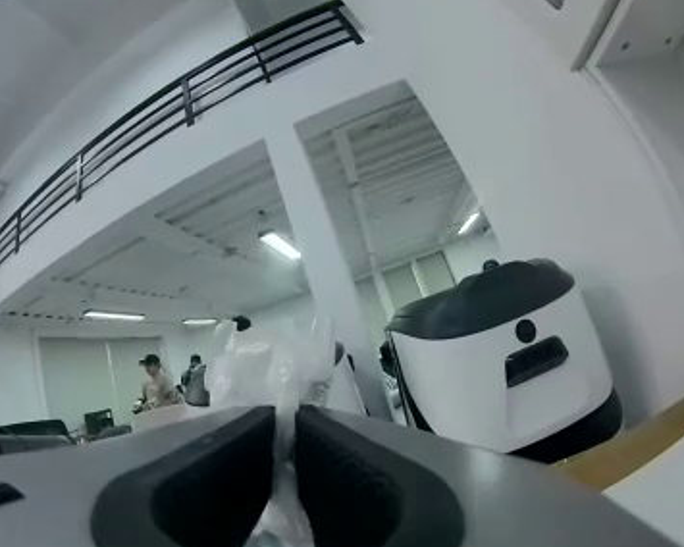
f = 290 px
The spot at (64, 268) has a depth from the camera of 219cm.
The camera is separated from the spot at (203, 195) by 250cm.
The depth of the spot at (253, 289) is 580cm.
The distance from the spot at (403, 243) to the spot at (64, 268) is 581cm.
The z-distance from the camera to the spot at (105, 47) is 237cm.
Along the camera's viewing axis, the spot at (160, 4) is 228cm out.
